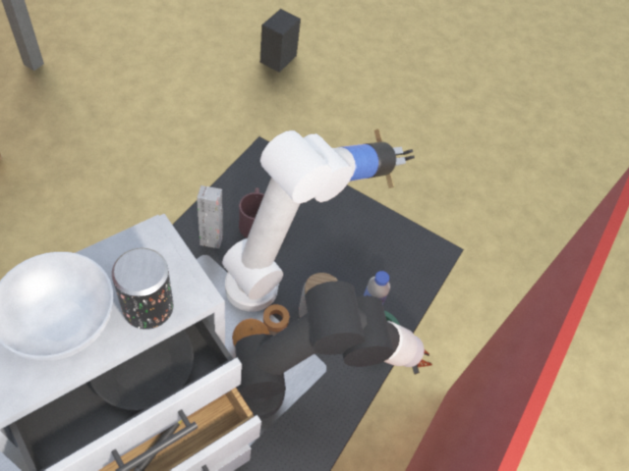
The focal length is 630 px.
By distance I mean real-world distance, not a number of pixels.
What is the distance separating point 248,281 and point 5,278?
545 millimetres

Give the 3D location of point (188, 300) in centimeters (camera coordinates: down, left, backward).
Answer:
(9.8, 18.8, -93.2)

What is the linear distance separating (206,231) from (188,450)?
563mm

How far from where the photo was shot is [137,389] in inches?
37.18

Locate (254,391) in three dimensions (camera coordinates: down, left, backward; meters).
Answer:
(0.288, 0.112, -1.157)

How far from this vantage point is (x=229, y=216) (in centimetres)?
154.9

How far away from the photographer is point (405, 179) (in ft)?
8.703

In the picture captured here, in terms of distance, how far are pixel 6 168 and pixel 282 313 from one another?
1623mm

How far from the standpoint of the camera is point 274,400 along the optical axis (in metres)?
1.264

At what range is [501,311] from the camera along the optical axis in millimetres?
2341

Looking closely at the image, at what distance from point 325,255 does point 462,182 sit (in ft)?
4.386

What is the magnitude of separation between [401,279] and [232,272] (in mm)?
415

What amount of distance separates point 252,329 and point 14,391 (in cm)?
54.4

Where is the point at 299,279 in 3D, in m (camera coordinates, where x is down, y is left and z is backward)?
(0.102, 0.036, -1.471)

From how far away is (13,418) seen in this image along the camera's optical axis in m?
0.815

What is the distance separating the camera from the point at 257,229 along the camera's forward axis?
125.1 cm

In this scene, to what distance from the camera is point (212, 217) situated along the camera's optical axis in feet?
4.559

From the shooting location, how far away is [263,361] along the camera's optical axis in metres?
1.130
